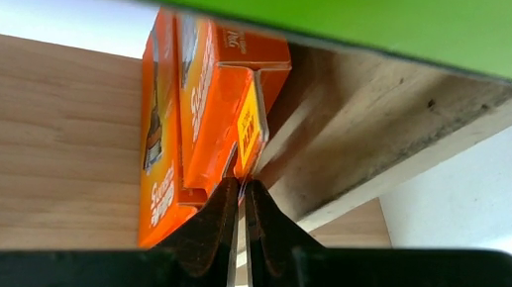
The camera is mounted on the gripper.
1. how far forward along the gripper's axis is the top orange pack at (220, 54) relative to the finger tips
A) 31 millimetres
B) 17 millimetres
B
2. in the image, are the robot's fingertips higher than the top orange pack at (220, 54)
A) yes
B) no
B
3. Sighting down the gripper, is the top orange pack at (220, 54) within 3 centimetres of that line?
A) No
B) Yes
A
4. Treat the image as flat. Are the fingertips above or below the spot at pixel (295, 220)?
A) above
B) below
A
